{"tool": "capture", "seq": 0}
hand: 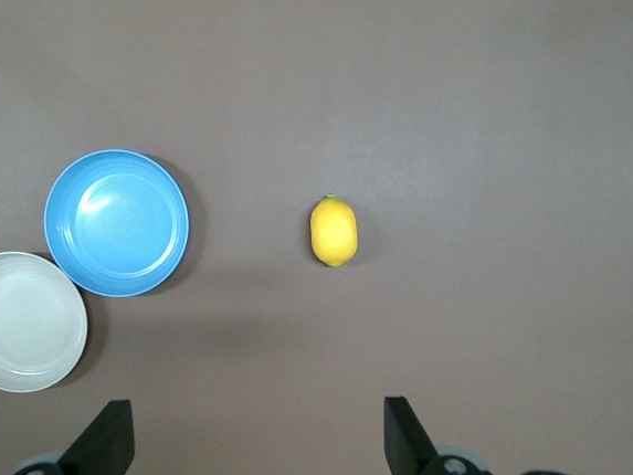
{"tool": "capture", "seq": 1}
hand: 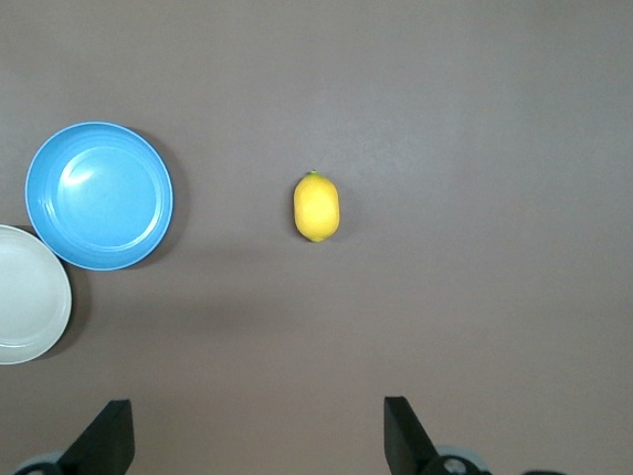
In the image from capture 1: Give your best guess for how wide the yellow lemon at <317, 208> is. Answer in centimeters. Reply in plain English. Around 5.9 cm across.
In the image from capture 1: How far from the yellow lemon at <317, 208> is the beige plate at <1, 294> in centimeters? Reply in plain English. It comes to 45.5 cm.
